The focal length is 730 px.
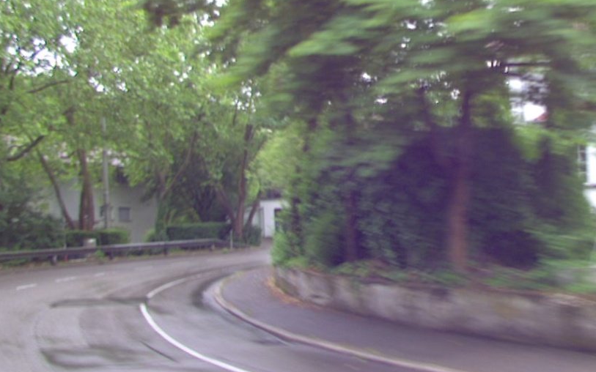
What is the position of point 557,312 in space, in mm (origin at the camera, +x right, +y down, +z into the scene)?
(3550, 1665, 9568)

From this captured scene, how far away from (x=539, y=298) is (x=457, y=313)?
1702mm

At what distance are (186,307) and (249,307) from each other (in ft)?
5.67

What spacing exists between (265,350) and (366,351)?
5.67ft

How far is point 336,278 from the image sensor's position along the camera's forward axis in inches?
574

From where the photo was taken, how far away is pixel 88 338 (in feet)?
42.2

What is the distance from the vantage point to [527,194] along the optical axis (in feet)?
43.9

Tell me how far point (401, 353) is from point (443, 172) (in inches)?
145

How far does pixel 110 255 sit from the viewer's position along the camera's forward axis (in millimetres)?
38825

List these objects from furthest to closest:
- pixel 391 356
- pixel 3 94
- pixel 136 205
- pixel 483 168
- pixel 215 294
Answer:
1. pixel 136 205
2. pixel 3 94
3. pixel 215 294
4. pixel 483 168
5. pixel 391 356

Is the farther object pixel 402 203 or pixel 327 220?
pixel 327 220

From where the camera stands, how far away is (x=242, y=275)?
25250 millimetres

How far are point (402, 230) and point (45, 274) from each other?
22.2m

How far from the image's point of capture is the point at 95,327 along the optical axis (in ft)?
47.0

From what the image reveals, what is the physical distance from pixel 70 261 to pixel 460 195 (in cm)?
3164

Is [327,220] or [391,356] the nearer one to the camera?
[391,356]

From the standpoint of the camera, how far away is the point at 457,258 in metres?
11.8

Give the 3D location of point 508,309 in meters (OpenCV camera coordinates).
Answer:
(3.04, 1.73, 10.23)

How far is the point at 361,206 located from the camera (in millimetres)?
14895

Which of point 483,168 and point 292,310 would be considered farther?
point 292,310

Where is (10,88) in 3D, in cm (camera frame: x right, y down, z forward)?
(-1387, -454, 3825)

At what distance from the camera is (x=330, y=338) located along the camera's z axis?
11.3 metres

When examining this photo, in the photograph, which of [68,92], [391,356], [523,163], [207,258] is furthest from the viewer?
[207,258]
